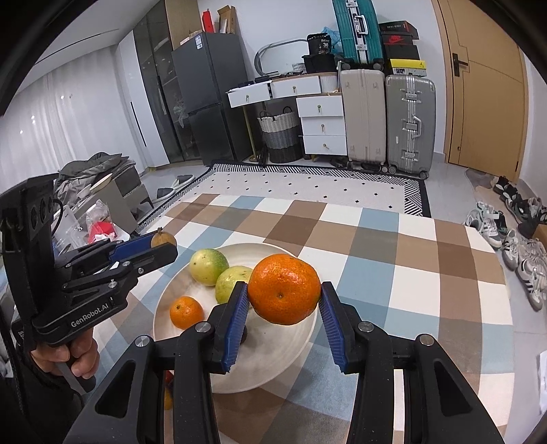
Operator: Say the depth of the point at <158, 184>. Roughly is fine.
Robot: About 240cm from the camera.
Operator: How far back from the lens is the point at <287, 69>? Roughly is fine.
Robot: That's 165cm.
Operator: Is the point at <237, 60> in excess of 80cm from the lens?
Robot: yes
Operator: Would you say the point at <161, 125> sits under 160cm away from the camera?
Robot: no
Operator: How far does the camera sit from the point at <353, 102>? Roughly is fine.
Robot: Roughly 133cm from the viewpoint.
